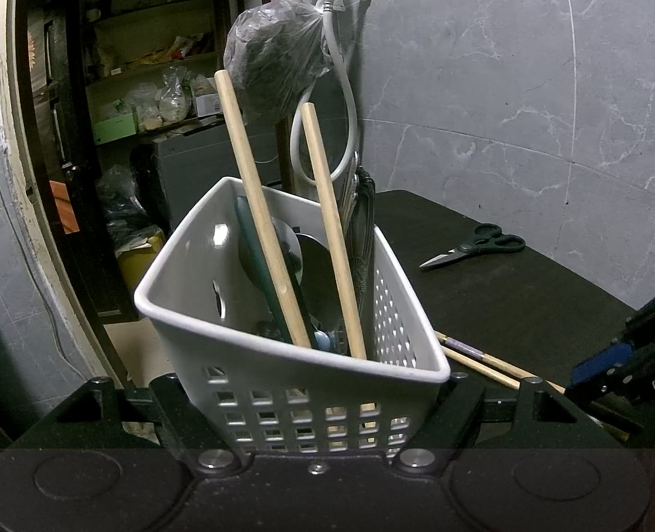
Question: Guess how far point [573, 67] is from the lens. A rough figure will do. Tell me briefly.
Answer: Looks like 0.29 meters.

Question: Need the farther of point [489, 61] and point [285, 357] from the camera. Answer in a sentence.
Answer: Point [489, 61] is the farther one.

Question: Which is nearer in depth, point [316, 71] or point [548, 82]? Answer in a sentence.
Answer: That would be point [548, 82].

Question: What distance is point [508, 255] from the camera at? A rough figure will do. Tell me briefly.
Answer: Around 0.43 meters.

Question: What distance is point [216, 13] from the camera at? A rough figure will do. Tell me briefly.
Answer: Depth: 1.47 meters.

